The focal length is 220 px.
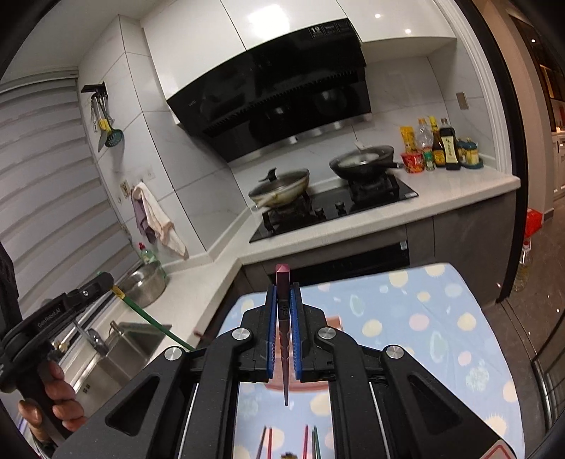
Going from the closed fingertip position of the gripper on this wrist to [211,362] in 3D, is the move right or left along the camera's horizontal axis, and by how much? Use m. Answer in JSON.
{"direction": "left", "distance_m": 0.024}

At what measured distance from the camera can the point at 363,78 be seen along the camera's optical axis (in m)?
0.783

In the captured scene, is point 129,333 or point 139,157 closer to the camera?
point 129,333

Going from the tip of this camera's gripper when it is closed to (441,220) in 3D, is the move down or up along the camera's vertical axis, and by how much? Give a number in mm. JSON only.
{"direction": "up", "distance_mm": 101}

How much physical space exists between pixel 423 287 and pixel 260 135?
1.053 meters

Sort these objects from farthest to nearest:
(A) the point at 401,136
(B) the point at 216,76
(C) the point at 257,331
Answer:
(A) the point at 401,136 > (B) the point at 216,76 > (C) the point at 257,331

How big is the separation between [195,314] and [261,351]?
649mm

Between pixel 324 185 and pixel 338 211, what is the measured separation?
406 millimetres

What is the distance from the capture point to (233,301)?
0.783 metres

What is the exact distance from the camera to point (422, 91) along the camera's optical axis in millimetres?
884

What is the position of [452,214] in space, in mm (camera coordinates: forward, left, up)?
(652, -647, 86)

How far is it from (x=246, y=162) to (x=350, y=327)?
1.148 metres

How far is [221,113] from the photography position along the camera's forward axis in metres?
0.870

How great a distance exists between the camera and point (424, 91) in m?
0.879

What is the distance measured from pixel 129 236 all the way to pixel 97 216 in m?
0.228

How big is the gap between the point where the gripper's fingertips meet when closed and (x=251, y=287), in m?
0.862

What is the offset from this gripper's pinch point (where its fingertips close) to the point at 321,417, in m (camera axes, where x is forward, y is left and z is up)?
(0.158, -0.066, -0.283)

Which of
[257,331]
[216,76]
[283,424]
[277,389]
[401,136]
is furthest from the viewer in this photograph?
[401,136]

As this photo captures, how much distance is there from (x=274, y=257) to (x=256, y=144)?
0.673m

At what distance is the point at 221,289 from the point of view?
28.99 inches

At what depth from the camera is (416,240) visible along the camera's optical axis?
0.735 meters

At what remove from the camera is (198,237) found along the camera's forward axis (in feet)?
2.967

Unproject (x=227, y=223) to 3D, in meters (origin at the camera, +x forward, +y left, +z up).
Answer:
(1.158, 0.304, 0.074)

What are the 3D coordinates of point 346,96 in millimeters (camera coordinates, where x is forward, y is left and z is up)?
(893, -312, 700)

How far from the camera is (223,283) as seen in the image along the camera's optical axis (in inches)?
29.89

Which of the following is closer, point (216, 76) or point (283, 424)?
point (283, 424)

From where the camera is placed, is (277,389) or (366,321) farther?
(366,321)
